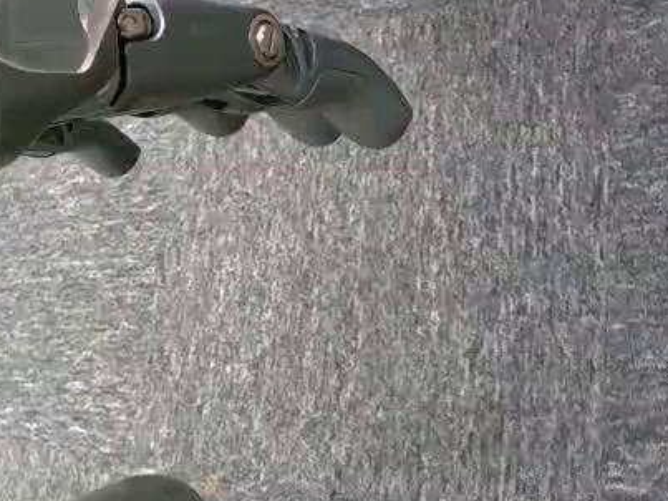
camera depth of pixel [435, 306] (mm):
650
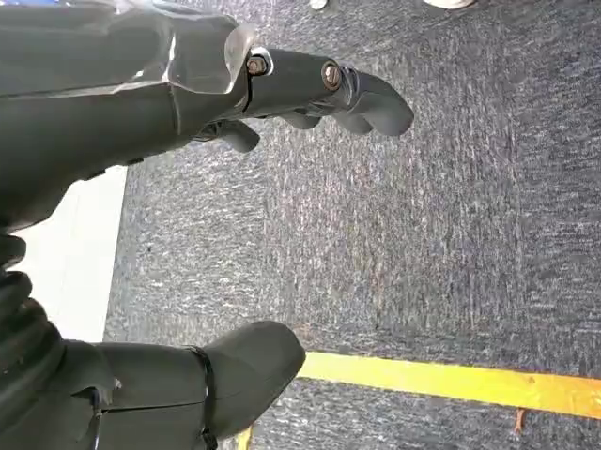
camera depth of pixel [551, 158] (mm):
527
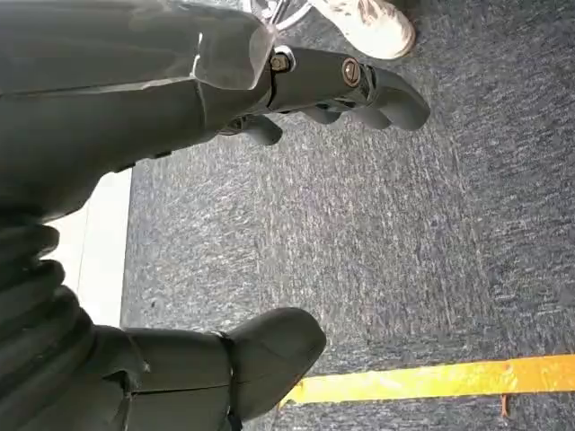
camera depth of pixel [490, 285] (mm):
537
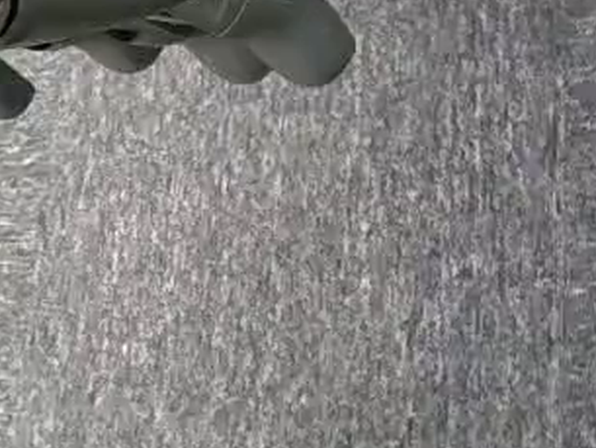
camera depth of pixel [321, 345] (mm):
653
